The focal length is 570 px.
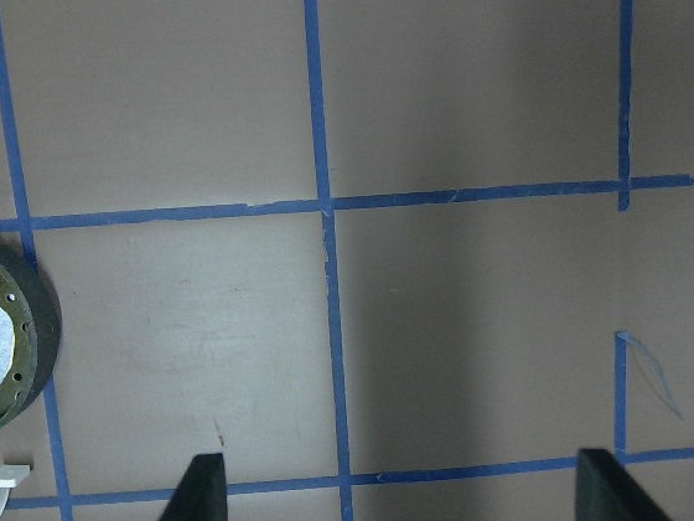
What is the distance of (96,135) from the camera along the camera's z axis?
44.6 cm

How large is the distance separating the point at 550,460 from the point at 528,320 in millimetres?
129

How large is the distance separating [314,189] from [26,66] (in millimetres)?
237

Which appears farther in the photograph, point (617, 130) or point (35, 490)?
point (35, 490)

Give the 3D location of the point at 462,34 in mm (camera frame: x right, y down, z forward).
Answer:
(89, -175, 439)

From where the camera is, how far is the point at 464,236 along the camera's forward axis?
18.29 inches

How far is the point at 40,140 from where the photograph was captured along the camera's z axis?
0.45 metres

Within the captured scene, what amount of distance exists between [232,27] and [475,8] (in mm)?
186

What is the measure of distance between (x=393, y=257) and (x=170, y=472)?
264 mm

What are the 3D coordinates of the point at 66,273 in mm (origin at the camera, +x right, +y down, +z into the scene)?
(-225, 10, 463)

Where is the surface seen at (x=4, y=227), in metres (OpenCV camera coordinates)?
(-0.271, -0.026, 0.456)

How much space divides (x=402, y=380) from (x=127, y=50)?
0.34m

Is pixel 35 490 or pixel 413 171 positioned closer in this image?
pixel 413 171

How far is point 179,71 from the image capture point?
43.9cm

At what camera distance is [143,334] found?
0.47 meters

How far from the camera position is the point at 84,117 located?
44.3 cm

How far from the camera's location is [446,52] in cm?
44.1

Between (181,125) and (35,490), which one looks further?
(35,490)

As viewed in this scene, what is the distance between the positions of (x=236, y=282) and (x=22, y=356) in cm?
17.2

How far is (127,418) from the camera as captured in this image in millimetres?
484

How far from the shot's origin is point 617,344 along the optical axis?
1.583 feet
